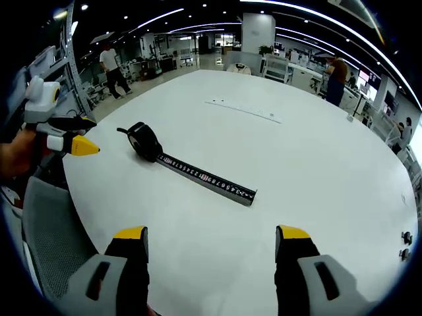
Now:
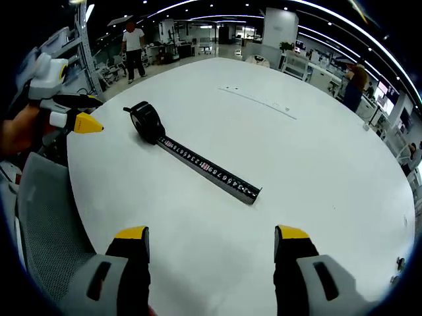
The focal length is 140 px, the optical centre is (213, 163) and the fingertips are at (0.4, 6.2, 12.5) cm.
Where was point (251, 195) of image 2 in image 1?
[248, 197]
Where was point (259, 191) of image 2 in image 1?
[255, 193]
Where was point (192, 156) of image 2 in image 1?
[191, 169]
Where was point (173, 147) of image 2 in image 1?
[172, 163]
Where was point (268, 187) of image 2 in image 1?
[262, 189]
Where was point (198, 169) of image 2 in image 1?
[198, 180]
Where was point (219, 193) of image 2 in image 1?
[218, 199]
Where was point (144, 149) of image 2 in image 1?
[143, 166]
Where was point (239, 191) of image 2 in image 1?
[237, 195]
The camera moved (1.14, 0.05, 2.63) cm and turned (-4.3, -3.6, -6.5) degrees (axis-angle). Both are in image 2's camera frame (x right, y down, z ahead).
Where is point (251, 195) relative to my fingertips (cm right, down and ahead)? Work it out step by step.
In image 1: (248, 197)
Lens distortion: small
Corrected for the turn = (248, 197) rotated by (4.3, 3.6, 6.5) degrees = (253, 191)
Disparity in y = 191 - 195 = -4 px, too small to triangulate
Depth by eye ~ 20.8 cm
Right of the camera ~ 5.9 cm
Down from the camera ~ 5.1 cm
From the fingertips = (right, down, depth) - fingertips = (5.9, 5.1, 20.8) - (0.4, 6.2, 12.5) = (5.5, -1.1, 8.3) cm
Between the fingers? no
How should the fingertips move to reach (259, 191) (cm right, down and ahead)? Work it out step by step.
In image 1: (255, 193)
Lens distortion: small
Corrected for the turn = (255, 193) rotated by (4.3, 3.6, 6.5) degrees = (261, 188)
Disparity in y = 188 - 191 = -3 px, too small to triangulate
Depth by eye ~ 21.0 cm
Right of the camera ~ 7.3 cm
Down from the camera ~ 4.5 cm
From the fingertips = (right, down, depth) - fingertips = (7.3, 4.5, 21.0) - (0.4, 6.2, 12.5) = (6.9, -1.7, 8.5) cm
Between the fingers? no
